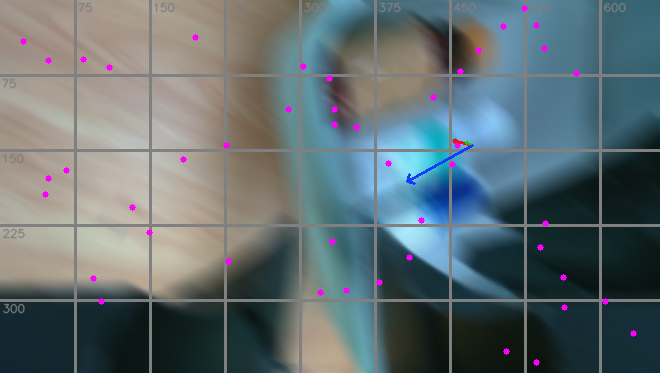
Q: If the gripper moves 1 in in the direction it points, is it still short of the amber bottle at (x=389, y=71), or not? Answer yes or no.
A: Yes
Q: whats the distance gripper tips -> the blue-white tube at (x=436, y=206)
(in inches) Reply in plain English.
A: Right now, the blue-white tube at (x=436, y=206) is 3.1 in from the gripper tips.
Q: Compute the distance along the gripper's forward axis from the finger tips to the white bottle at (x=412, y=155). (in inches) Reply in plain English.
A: The fingertips would draw even with the white bottle at (x=412, y=155) after a forward move of 1.5 in.
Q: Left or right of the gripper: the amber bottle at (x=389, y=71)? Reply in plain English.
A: With the gripper as reference, the amber bottle at (x=389, y=71) sits to the right.
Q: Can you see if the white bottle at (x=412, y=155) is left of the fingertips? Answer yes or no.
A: No
